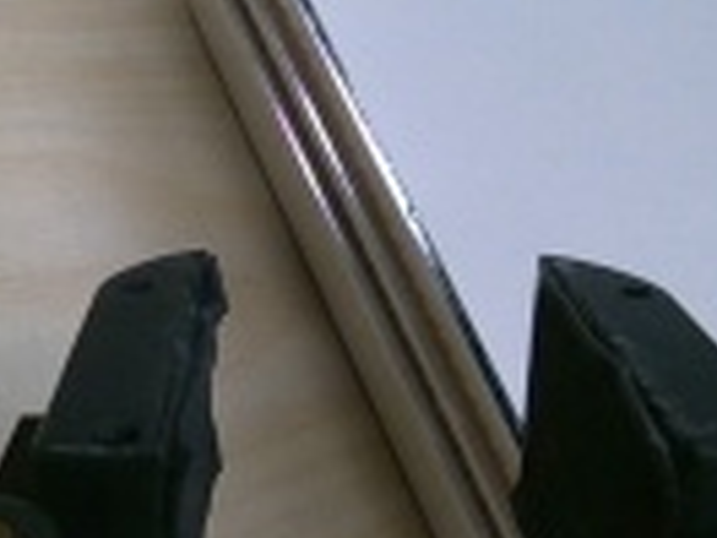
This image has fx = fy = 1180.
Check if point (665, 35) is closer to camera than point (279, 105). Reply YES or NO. NO.
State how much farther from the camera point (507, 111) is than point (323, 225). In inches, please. 1.8 in.
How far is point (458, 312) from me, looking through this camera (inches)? 5.2 in.
